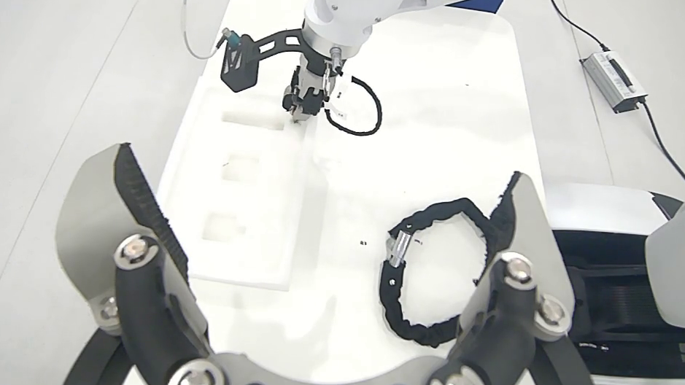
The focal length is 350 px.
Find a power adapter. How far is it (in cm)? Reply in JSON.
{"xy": [616, 81], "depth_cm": 141.0}
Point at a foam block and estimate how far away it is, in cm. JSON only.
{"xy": [249, 203], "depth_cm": 48.2}
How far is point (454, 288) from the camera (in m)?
0.479
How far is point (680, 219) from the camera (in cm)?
47.2
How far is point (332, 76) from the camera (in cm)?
42.5
